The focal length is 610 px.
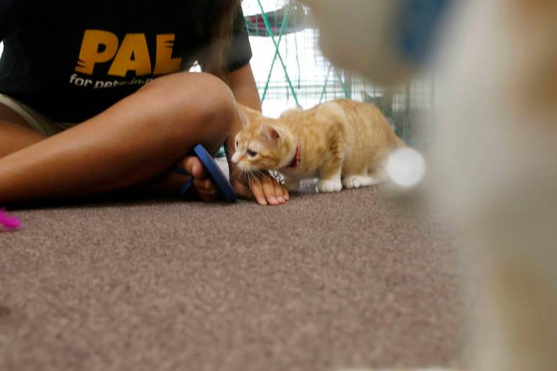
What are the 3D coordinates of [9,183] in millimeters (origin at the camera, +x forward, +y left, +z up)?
(1064, 464, 3)

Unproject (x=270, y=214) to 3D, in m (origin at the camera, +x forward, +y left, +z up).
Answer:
(1.06, 0.01, -0.05)

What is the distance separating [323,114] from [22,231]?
772 mm

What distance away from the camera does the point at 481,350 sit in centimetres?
29

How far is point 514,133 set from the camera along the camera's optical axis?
236 millimetres

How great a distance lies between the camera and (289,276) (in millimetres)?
638

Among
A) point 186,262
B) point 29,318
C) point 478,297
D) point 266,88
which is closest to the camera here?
point 478,297

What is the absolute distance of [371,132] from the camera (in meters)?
1.45

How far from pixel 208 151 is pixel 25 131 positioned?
13.6 inches

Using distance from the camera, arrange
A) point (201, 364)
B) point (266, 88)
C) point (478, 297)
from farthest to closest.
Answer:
point (266, 88)
point (201, 364)
point (478, 297)

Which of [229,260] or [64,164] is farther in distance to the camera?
[64,164]

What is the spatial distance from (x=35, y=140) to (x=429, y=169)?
41.0 inches

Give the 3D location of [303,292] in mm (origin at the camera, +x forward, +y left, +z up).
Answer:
(583, -23, -101)

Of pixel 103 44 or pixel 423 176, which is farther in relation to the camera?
pixel 103 44

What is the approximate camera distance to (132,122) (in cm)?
107

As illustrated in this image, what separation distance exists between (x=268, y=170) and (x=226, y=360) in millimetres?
958

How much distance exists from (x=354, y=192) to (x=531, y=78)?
3.73 ft

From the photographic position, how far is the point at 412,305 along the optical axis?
537mm

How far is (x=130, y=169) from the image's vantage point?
1.13 meters

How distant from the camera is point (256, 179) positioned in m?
1.30

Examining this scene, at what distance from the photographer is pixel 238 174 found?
1.36 metres

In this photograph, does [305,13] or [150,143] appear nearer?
[305,13]

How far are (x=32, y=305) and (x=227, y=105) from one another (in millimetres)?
677
